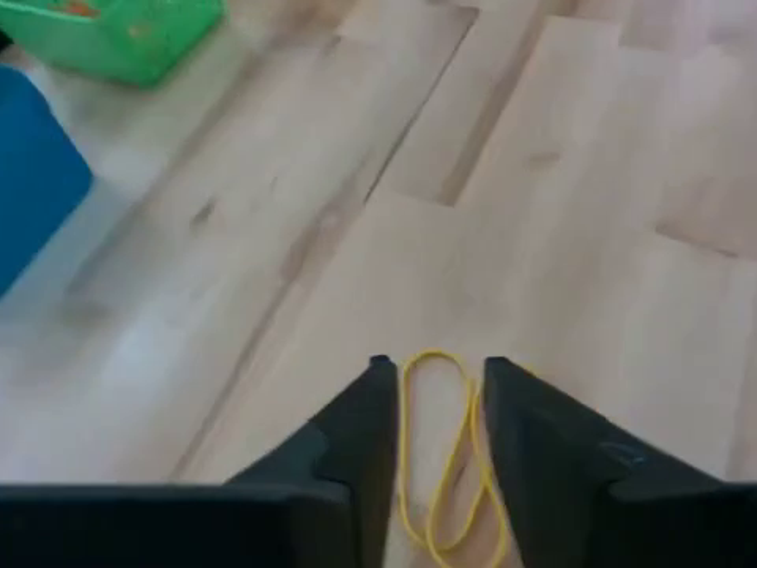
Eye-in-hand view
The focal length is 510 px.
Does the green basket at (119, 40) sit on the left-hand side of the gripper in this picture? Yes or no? Yes.
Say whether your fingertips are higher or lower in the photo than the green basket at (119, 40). Lower.
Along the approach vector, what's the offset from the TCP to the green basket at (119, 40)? 24.1 centimetres.
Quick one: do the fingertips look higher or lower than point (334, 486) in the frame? Higher.
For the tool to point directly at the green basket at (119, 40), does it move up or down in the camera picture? Up.
